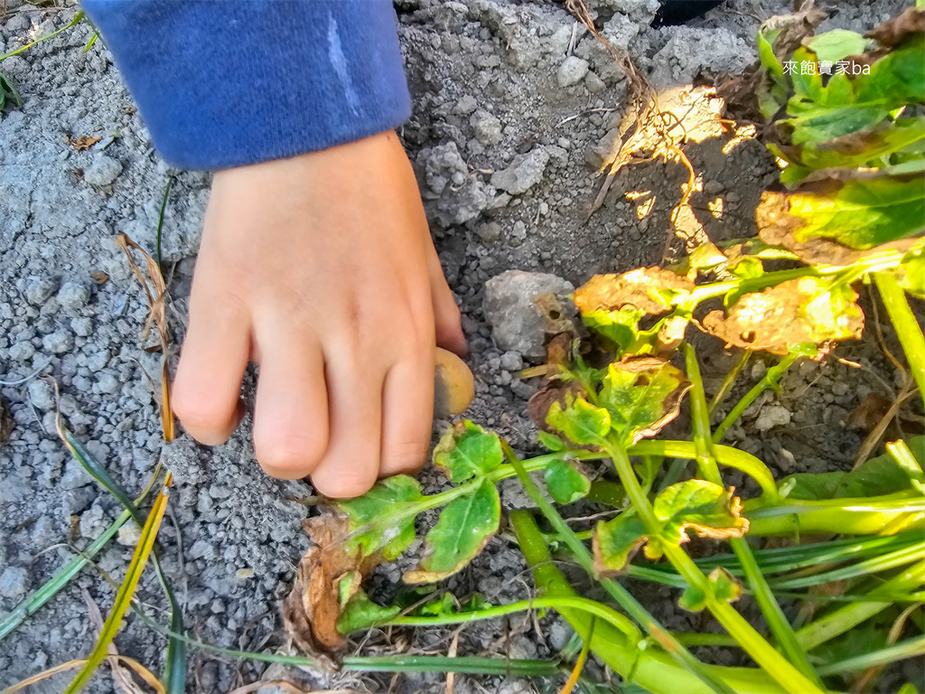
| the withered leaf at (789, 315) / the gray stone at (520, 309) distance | 0.085 m. |
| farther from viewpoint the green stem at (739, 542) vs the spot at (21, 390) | The spot at (21, 390). |
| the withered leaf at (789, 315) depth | 0.264 m. |
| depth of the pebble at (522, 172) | 0.326 m. |
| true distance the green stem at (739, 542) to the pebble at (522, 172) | 0.142 m. |
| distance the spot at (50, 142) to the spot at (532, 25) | 0.175 m. |
